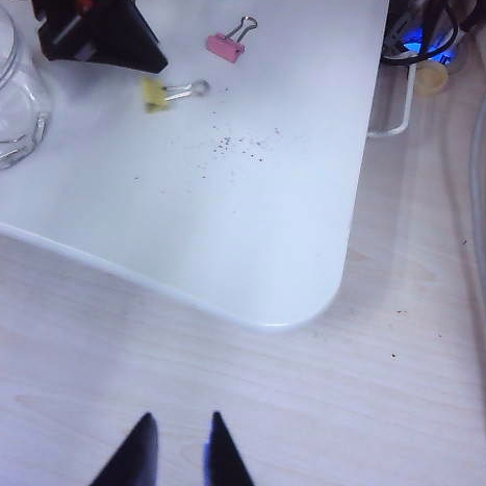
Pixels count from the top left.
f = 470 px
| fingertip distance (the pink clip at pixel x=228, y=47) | 324 mm. |
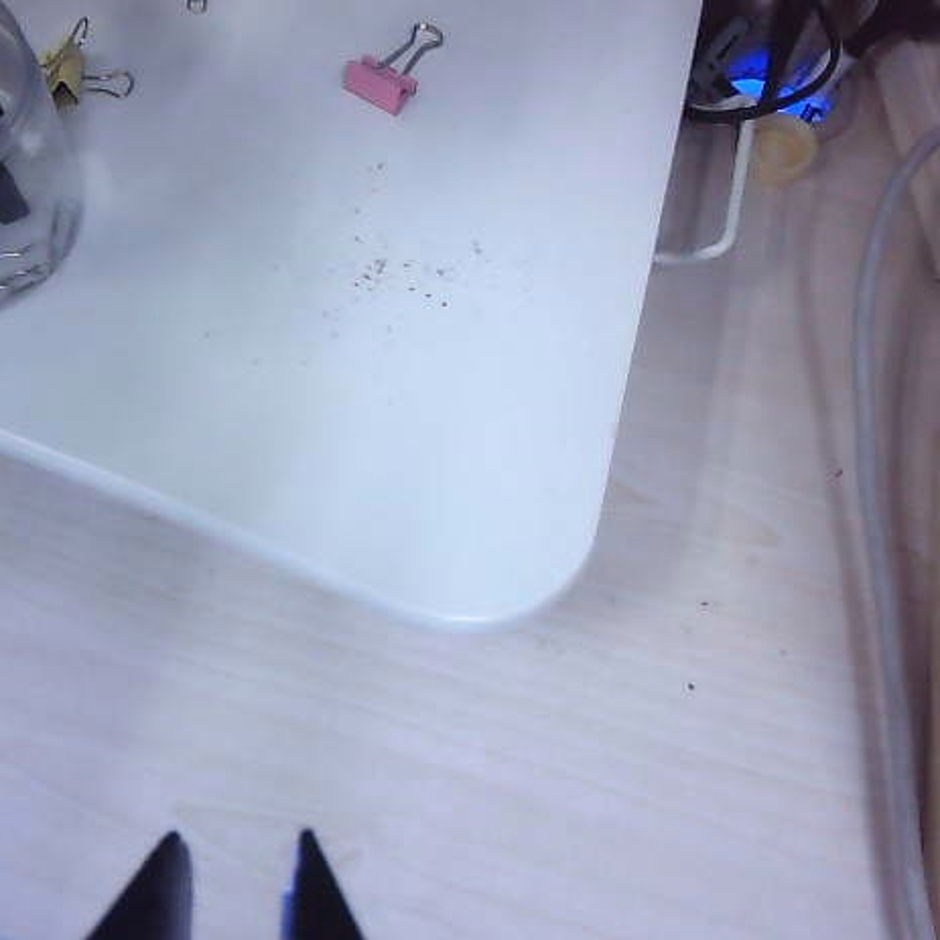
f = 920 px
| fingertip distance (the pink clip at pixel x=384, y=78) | 340 mm. |
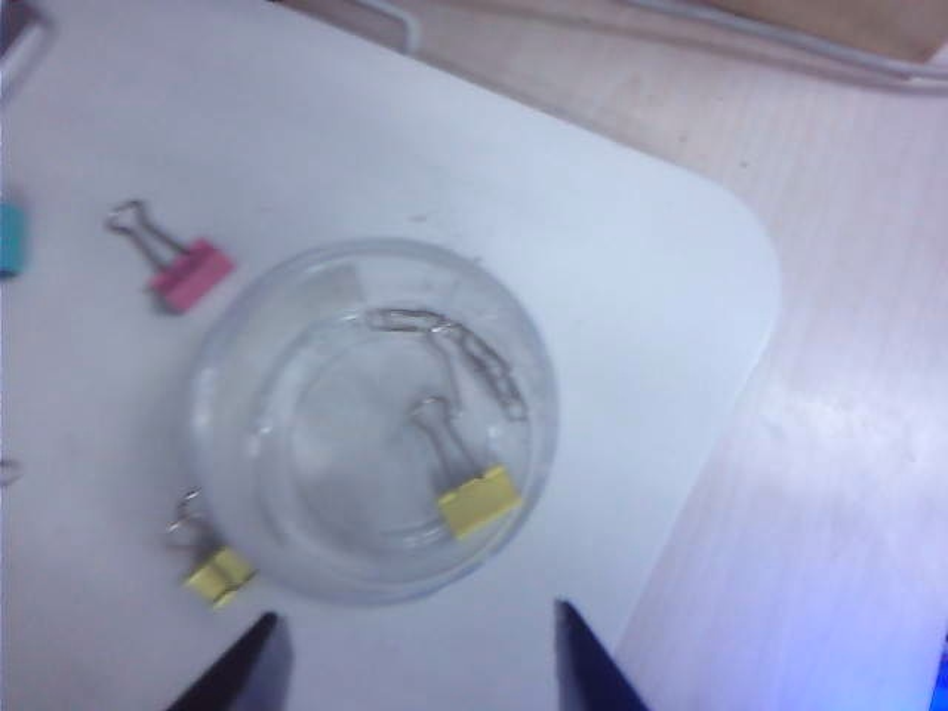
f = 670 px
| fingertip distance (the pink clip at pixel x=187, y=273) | 188 mm. |
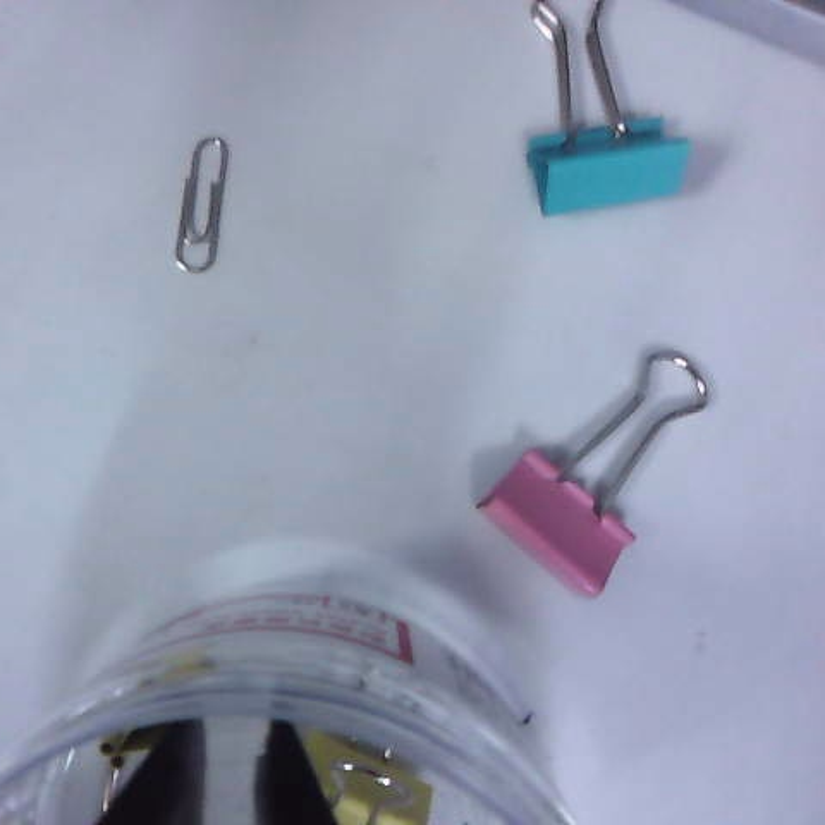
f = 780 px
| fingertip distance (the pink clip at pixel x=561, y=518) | 78 mm. |
